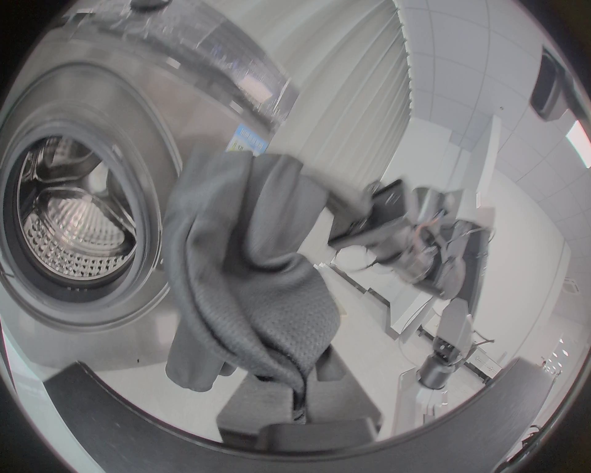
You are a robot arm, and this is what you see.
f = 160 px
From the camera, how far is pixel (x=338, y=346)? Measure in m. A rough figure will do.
~0.91 m
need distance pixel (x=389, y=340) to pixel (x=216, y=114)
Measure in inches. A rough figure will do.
~76 in
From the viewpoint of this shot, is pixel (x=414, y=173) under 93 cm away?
No
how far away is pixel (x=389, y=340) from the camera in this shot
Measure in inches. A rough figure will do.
~50 in
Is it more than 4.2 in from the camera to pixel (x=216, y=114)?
Yes
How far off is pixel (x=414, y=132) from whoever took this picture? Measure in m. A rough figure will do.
~1.95 m
